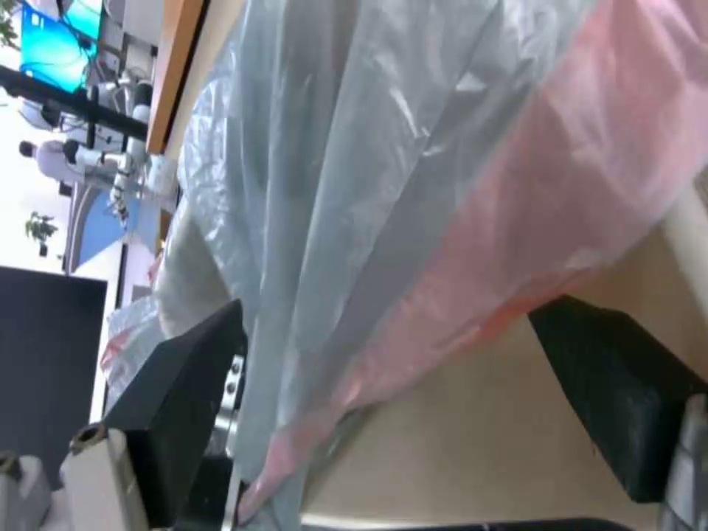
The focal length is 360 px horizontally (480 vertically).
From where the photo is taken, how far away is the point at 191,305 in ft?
0.72

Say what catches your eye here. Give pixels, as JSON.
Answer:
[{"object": "bag", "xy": [413, 185]}]
